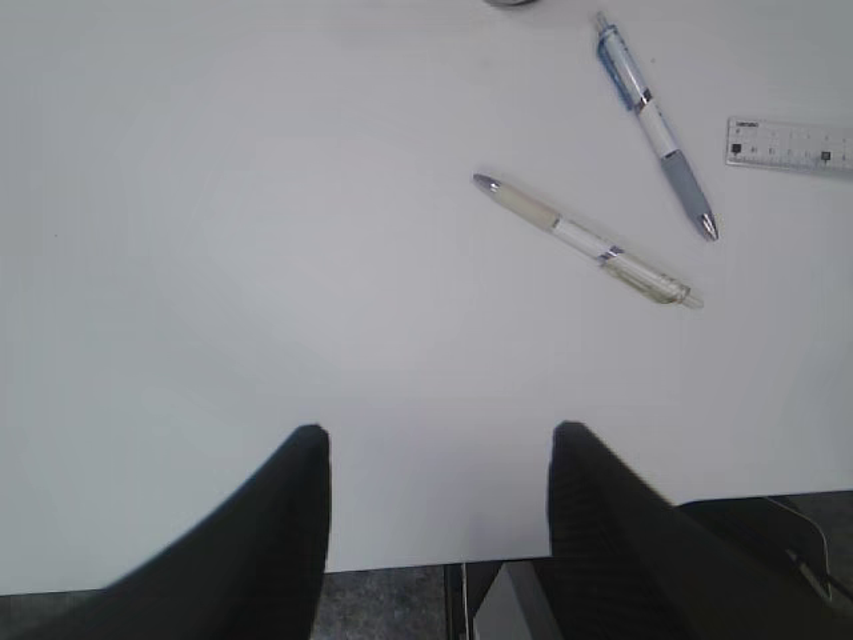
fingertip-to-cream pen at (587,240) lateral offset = right 3 inches
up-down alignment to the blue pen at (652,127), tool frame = up 1 inch
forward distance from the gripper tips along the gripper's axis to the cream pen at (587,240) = 10 inches
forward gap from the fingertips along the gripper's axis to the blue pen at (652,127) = 11 inches
